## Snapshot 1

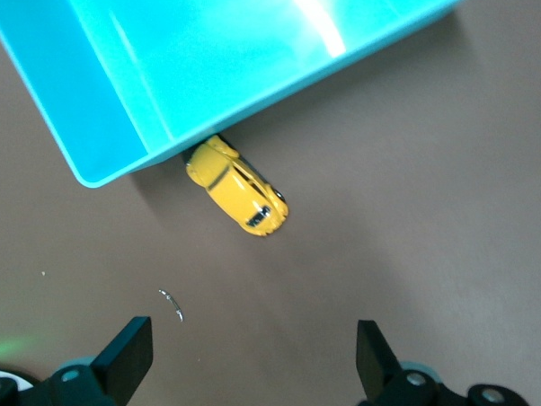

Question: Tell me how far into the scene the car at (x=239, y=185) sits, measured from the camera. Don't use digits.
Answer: twelve inches

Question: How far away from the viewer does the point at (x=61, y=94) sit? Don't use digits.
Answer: eleven inches

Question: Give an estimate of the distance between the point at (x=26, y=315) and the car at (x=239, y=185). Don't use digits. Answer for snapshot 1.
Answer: thirteen inches

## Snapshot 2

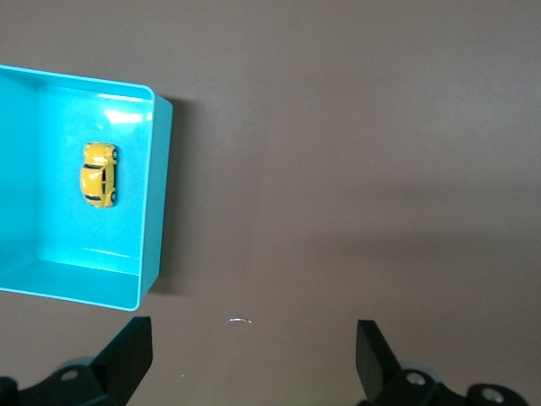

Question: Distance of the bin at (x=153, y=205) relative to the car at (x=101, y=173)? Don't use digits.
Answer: four inches

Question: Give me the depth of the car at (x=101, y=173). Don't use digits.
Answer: twenty-two inches

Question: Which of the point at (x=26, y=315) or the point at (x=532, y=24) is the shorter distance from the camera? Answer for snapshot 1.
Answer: the point at (x=532, y=24)

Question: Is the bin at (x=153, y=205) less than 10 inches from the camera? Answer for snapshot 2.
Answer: no

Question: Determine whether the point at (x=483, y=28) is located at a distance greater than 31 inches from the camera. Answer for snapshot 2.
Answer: no

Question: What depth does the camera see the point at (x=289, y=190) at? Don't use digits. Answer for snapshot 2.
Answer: twenty-two inches

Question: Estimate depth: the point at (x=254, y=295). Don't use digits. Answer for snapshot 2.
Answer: twenty-four inches

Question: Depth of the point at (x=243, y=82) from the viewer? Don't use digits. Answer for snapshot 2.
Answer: twenty-one inches

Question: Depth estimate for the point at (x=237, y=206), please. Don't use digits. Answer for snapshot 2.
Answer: twenty-three inches

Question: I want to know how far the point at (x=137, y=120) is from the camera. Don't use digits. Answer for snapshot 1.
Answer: fourteen inches

